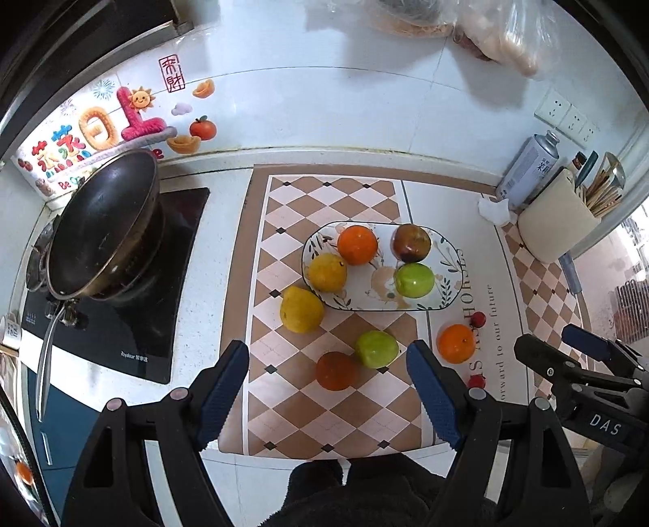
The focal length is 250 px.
front-most of the white kitchen desk seen at (211, 280), the large yellow lemon-like fruit seen at (301, 310): The large yellow lemon-like fruit.
larger camera distance the green apple seen at (415, 281) or the dark red-orange fruit seen at (336, 371): The green apple.
sensor-to-dull yellow citrus seen at (327, 273) distance: 344 millimetres.
sensor-to-checked brown-and-cream mat seen at (325, 405) distance: 325 millimetres.
the large yellow lemon-like fruit seen at (301, 310) to the dark red-orange fruit seen at (336, 371) dist: 92 millimetres.
